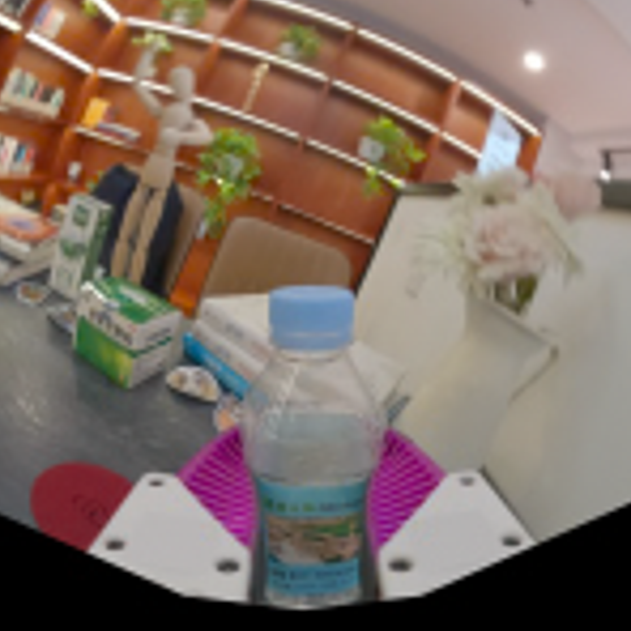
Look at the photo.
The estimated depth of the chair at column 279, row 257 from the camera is 1041 mm.
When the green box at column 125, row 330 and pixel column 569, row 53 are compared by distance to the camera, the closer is the green box at column 125, row 330.
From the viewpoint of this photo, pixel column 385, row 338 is 1067 mm away.
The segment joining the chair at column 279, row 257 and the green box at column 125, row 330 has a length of 749 mm.
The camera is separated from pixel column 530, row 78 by 1683 mm.
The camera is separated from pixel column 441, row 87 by 2093 mm.
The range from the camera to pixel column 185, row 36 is 1764 mm.
